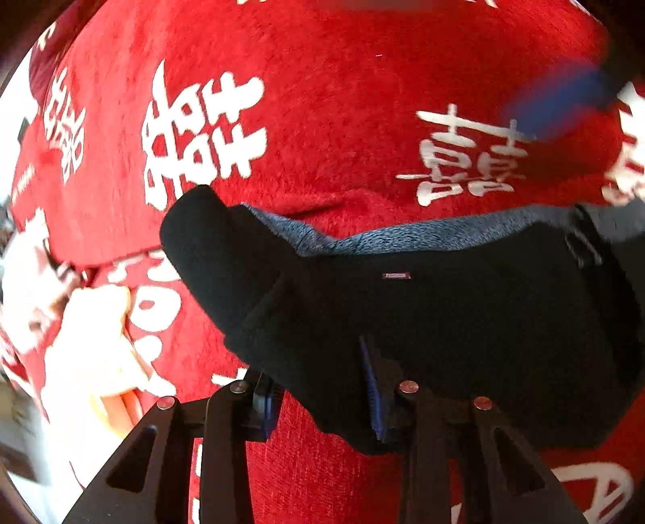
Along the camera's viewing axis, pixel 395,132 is 21.9 cm out.
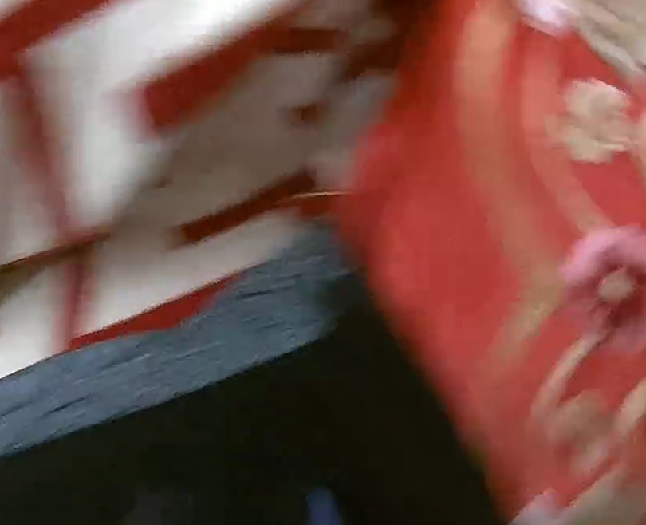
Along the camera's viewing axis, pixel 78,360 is 17.8 cm out.
